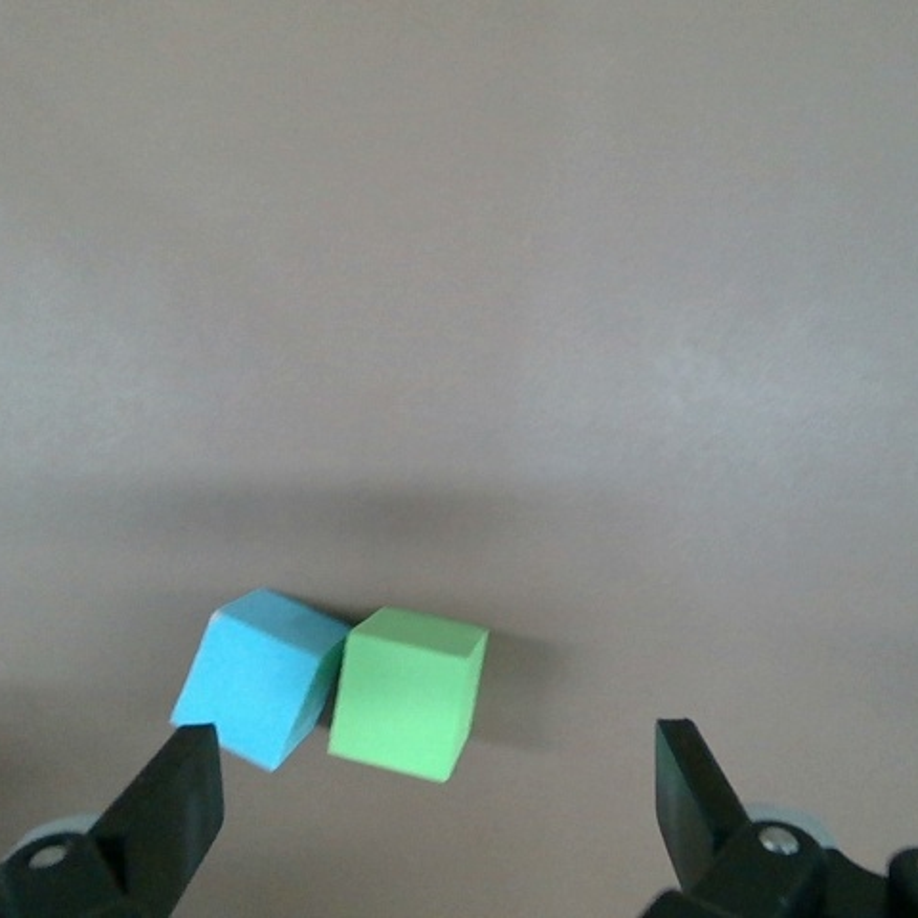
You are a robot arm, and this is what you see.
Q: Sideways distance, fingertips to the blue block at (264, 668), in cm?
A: Approximately 9.4 cm to the left.
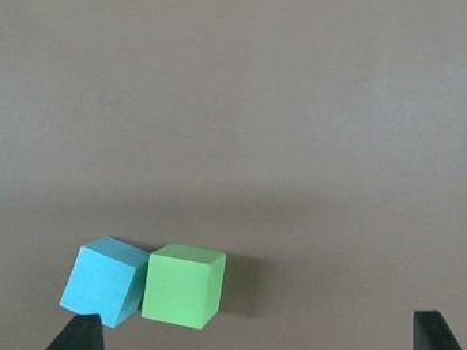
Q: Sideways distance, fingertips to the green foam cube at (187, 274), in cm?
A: Approximately 8.5 cm to the left.
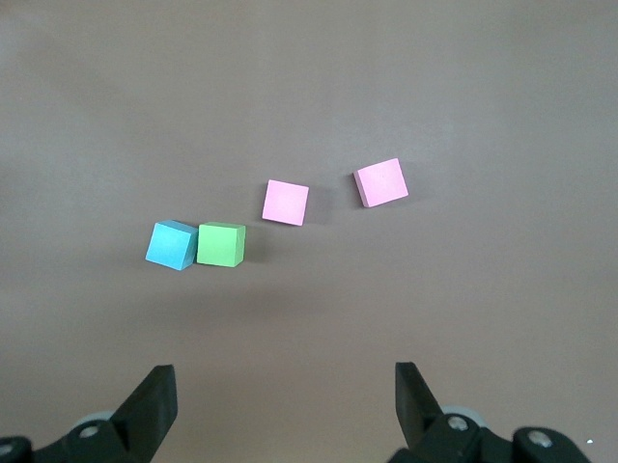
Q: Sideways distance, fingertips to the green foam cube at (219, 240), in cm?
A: Approximately 12.4 cm to the left.
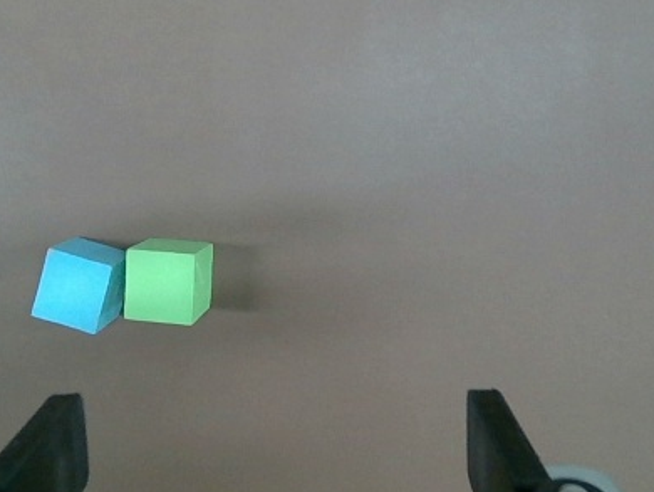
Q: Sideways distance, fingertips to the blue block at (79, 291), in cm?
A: Approximately 18.9 cm to the left.
